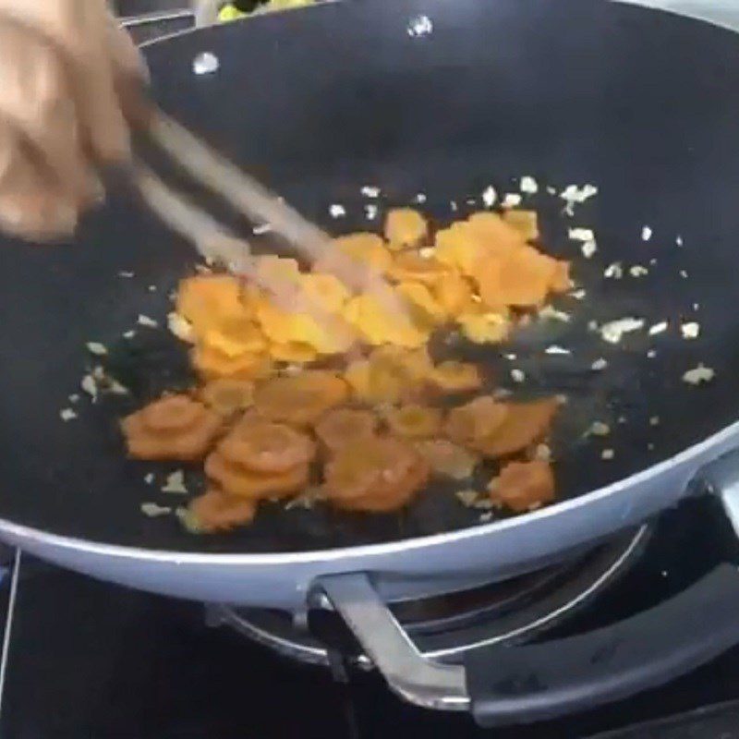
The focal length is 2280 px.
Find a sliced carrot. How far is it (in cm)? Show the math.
Position in the image: (375, 475)
Opposite edges: (325, 483), (428, 466)
Size in pixels = sqrt((428 - 325)^2 + (483 - 466)^2) = 104 px
Actual size ≈ 3.9 cm
Depth = focal length * actual size / size in pixels = 2280 * 3.9 / 104 = 85.5 cm
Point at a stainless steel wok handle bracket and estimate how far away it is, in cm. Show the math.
Position in the image: (393, 647)
Opposite edges: (327, 576), (456, 709)
Size in pixels = sqrt((456 - 327)^2 + (709 - 576)^2) = 185 px
Actual size ≈ 5.7 cm
Depth = focal length * actual size / size in pixels = 2280 * 5.7 / 185 = 70.2 cm
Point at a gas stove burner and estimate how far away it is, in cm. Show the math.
Position in the image: (450, 611)
Opposite edges: (213, 625), (638, 555)
Size in pixels = sqrt((638 - 213)^2 + (625 - 555)^2) = 431 px
Actual size ≈ 15.1 cm
Depth = focal length * actual size / size in pixels = 2280 * 15.1 / 431 = 79.9 cm
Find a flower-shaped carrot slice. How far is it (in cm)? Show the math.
Position in the image: (255, 479)
Opposite edges: (205, 473), (306, 484)
Size in pixels = sqrt((306 - 205)^2 + (484 - 473)^2) = 102 px
Actual size ≈ 3.8 cm
Depth = focal length * actual size / size in pixels = 2280 * 3.8 / 102 = 84.9 cm
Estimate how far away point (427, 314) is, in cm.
94.1
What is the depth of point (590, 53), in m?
0.97
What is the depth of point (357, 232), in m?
0.99
